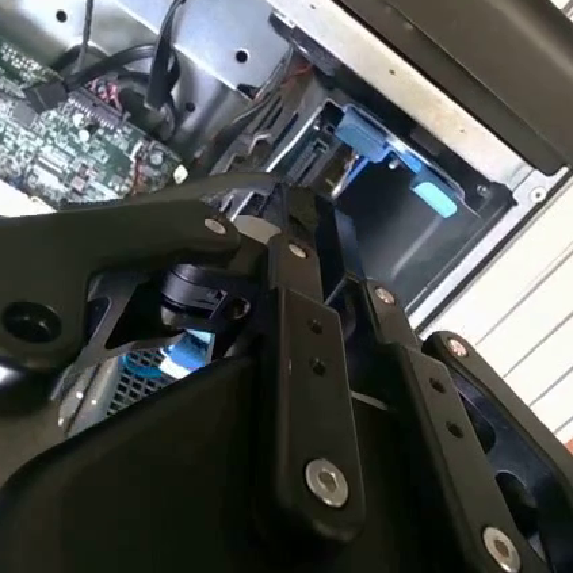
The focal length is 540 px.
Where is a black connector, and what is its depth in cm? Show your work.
Position in the image: (45, 95)
Edge pixels: (28, 102), (65, 88)
Span in pixels = sqrt((65 - 28)^2 + (102 - 88)^2) = 40 px
Physical span ≈ 1.9 cm
Depth = focal length * physical span / span in pixels = 540 * 1.9 / 40 = 25.6 cm
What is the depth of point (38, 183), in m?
0.313
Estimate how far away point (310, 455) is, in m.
0.066
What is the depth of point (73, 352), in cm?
6.9
